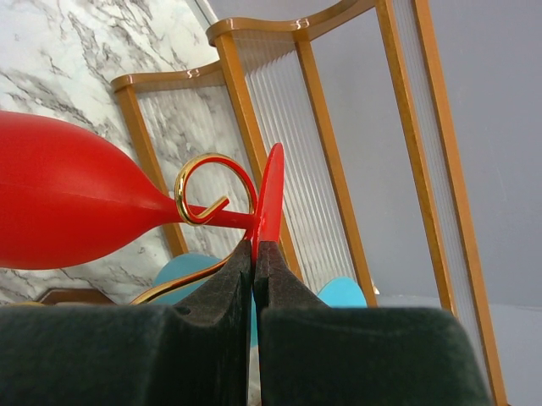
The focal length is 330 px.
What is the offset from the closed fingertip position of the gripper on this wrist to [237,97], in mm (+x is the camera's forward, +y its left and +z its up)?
(162, 26, 118)

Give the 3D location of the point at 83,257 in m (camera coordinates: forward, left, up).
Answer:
(0.156, 0.089, -0.025)

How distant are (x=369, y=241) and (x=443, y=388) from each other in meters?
0.68

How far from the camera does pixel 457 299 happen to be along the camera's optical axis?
31.9 cm

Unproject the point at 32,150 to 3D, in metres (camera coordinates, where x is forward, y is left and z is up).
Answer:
(0.139, 0.101, 0.023)

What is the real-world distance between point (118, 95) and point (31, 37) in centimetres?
9.2

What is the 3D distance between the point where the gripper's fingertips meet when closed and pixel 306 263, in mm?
464

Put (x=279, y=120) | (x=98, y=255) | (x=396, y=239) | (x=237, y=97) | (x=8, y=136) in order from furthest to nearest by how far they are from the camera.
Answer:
(x=396, y=239)
(x=279, y=120)
(x=237, y=97)
(x=98, y=255)
(x=8, y=136)

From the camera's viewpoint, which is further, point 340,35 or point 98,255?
point 340,35

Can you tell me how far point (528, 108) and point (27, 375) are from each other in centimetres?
50.8

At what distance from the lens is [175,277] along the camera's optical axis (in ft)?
0.92

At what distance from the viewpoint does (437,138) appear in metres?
0.32

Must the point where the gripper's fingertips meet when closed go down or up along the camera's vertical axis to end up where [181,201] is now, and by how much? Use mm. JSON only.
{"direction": "up", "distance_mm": 19}

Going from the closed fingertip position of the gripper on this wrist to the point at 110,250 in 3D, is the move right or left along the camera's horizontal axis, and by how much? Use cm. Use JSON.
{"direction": "left", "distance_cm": 7.2}

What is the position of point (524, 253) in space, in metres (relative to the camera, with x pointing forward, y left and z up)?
(0.527, -0.404, -0.078)

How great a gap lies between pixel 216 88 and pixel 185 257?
292 mm

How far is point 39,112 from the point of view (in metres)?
0.33

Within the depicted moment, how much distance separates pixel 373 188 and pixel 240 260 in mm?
506

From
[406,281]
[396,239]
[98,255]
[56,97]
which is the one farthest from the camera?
[406,281]

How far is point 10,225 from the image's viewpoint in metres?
0.14

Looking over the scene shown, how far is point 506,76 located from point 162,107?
1.375 ft

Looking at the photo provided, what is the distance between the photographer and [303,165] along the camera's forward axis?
0.56m

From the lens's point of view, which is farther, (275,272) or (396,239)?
(396,239)

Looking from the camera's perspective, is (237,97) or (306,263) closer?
(237,97)

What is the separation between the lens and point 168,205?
0.16 meters

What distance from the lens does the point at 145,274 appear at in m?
0.40

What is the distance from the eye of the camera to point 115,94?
0.38 meters
